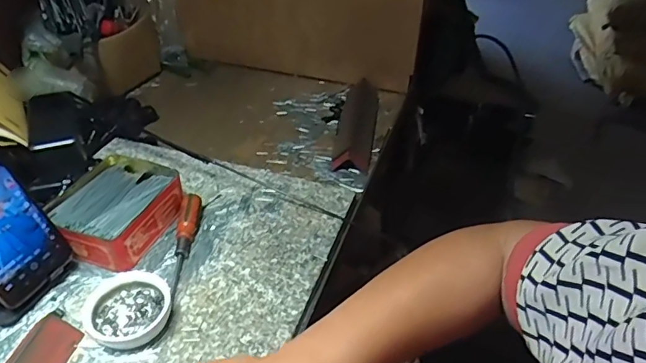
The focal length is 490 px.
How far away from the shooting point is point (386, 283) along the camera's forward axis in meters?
0.382

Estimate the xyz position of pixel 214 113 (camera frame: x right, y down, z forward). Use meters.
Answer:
(-0.180, -0.113, 0.812)

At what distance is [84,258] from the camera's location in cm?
50.2

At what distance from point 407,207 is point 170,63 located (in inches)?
41.19

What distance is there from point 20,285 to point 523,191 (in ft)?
5.358

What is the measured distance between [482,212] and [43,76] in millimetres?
1456

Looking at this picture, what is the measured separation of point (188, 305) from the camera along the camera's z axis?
468 millimetres

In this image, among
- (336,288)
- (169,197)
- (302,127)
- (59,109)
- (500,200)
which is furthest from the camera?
(500,200)

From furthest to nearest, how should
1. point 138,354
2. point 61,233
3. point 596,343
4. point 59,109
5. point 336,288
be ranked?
point 336,288 > point 59,109 > point 61,233 > point 138,354 > point 596,343

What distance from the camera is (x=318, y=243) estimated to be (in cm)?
53.4

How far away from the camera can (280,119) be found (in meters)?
0.784

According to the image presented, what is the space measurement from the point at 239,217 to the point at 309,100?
1.113 feet

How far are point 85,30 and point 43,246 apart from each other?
41.1cm

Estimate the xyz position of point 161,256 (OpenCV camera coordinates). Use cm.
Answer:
(-17.1, 7.9, 51.8)

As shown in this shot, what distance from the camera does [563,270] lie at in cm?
30.7

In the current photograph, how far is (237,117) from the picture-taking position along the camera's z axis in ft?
2.603

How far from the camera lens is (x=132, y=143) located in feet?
2.245

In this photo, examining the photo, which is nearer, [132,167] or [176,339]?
[176,339]

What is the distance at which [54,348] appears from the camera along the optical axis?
0.421 meters

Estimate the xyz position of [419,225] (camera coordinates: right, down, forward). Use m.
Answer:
(0.351, 0.159, 1.776)

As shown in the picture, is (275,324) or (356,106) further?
(356,106)

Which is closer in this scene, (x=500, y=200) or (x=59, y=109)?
(x=59, y=109)

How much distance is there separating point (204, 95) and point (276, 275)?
0.468m
